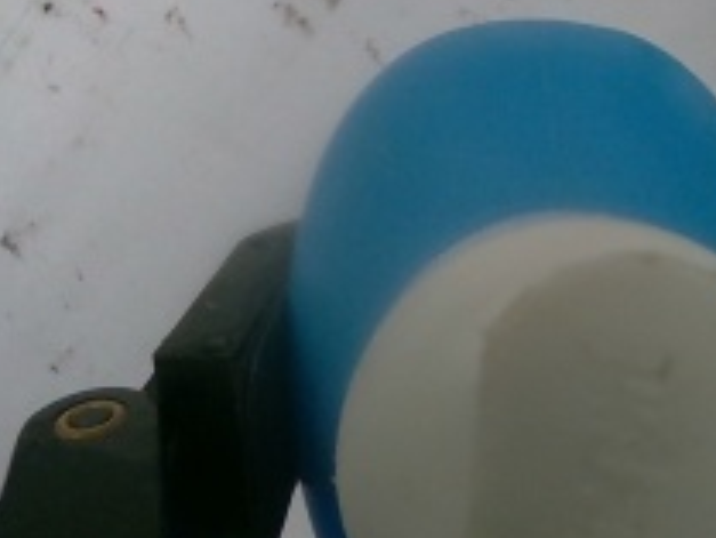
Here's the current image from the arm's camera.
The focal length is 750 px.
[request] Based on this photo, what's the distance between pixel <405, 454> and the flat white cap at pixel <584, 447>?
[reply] Approx. 1.4 centimeters
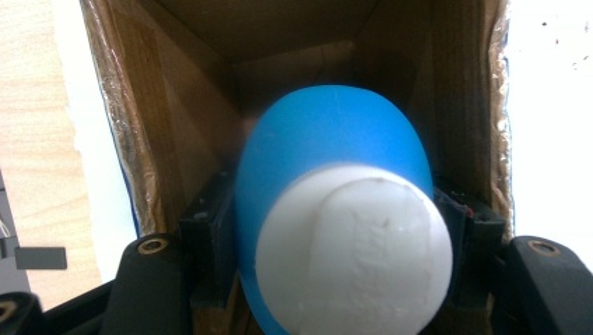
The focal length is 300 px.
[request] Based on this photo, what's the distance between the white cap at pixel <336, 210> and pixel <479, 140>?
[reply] Approx. 5.2 centimeters
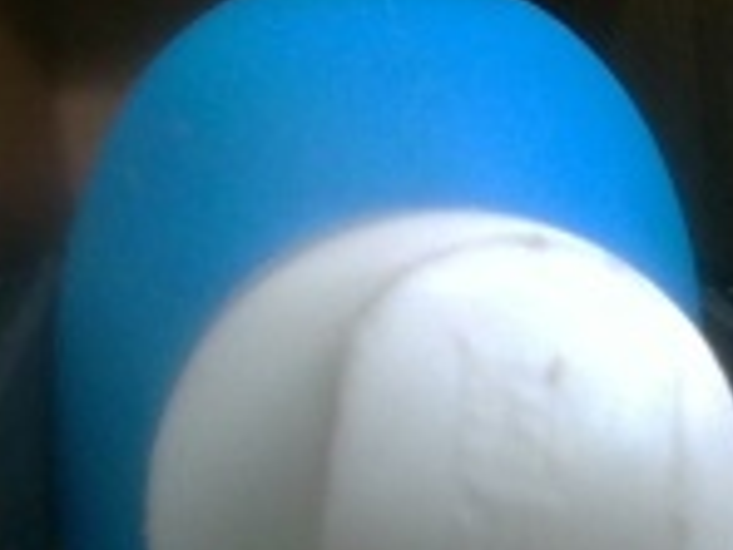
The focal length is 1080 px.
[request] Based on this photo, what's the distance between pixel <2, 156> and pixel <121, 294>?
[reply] Approx. 10.6 centimeters
